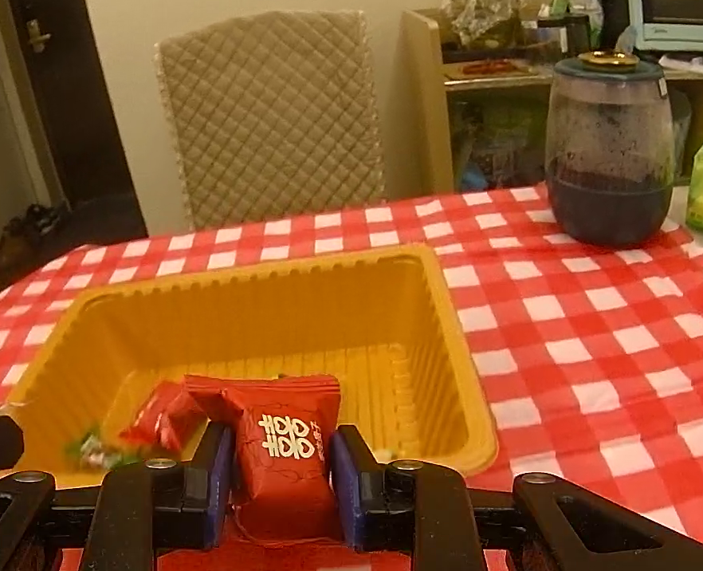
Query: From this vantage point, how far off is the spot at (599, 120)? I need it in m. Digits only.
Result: 0.472
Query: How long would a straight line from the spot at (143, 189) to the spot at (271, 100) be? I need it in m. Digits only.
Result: 0.521
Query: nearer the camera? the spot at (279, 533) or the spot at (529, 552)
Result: spot at (529, 552)
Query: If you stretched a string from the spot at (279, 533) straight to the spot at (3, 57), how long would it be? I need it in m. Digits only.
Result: 3.360
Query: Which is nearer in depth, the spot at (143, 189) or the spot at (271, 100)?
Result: spot at (271, 100)
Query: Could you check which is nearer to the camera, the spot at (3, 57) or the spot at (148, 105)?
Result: spot at (148, 105)
